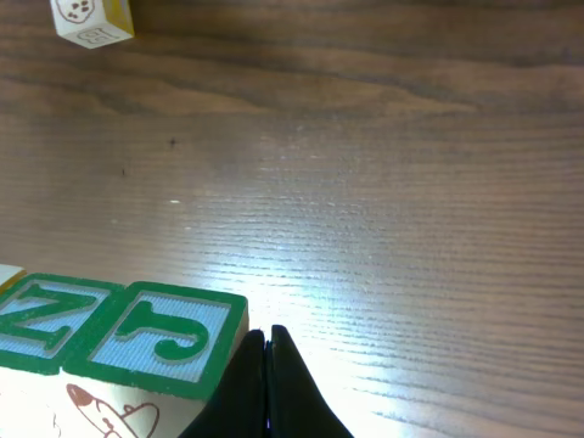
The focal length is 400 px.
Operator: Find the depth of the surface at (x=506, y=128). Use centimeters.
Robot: 20.2 centimetres
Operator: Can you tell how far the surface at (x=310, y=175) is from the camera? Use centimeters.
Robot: 21.8 centimetres
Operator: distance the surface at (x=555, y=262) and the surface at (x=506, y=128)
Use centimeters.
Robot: 7.1 centimetres
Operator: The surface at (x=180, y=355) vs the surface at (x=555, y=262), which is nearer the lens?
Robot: the surface at (x=180, y=355)
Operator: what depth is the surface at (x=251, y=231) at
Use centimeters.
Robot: 22.8 centimetres
